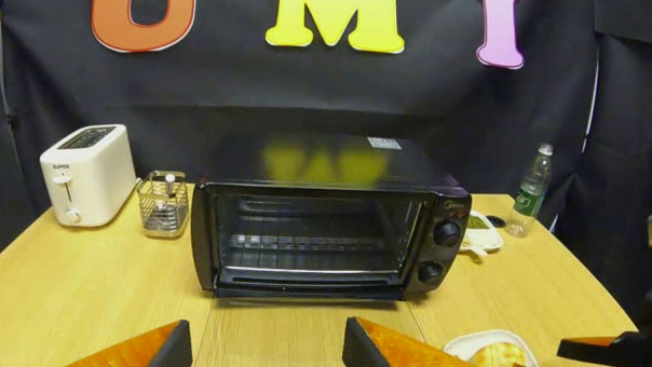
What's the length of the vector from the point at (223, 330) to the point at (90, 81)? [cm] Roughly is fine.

68

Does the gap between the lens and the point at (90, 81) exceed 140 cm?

Nope.

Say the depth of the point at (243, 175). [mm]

362

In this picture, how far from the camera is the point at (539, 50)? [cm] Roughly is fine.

77

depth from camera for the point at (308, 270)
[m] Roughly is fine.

0.43

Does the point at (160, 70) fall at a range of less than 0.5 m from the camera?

Nope.

